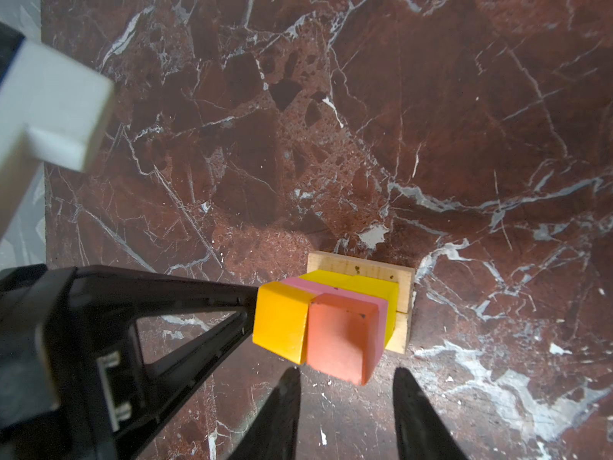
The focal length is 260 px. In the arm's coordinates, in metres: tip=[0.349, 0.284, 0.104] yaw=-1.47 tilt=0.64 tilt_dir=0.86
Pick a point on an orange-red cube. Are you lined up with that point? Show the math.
Orange-red cube: pixel (342, 334)
Going straight down, the gripper lands at: (359, 358)
Gap right in the image ~ -0.007 m
Gap up in the image ~ 0.008 m
Image right, in the arm's axes = (cos(yaw), sin(yaw)) = (cos(-1.47), sin(-1.47)) = (0.101, -0.995)
Image up, in the arm's axes = (-sin(yaw), cos(yaw)) = (0.995, 0.101)
Move = gap right * image right + gap up * image up = -0.007 * (0.101, -0.995) + 0.008 * (0.995, 0.101) = (0.007, 0.008) m
Goal = tip + move = (0.349, 0.284) + (0.007, 0.008) = (0.356, 0.292) m
Distance to move = sqrt(0.007**2 + 0.008**2) = 0.011 m
Lined up (within 0.02 m)? 0.011 < 0.02, so yes
